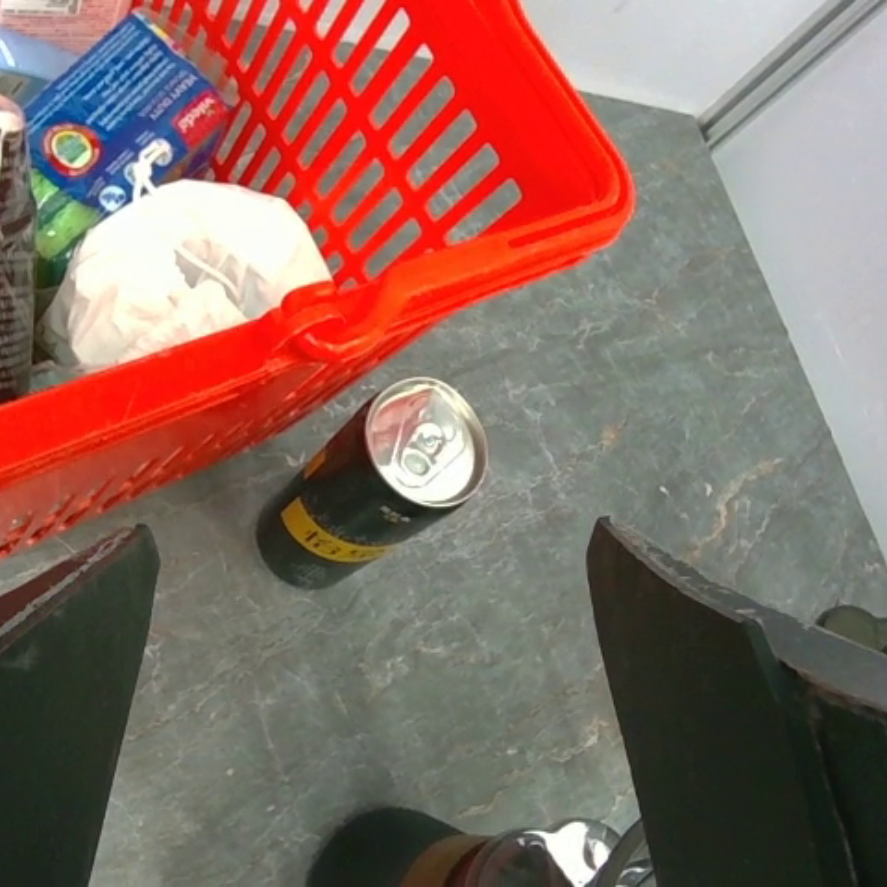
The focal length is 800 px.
which one is more distant the black drink can at [372, 485] or the red basket at [455, 250]
Reply in plain English.
The black drink can.

How much is the width of the black drink can at [372, 485]? Reply in plain English.
Best guess: 2.1 inches.

Can you estimate how far the red basket at [455, 250] is from the black drink can at [372, 485]? Reply in plain English.
My estimate is 4.4 inches.

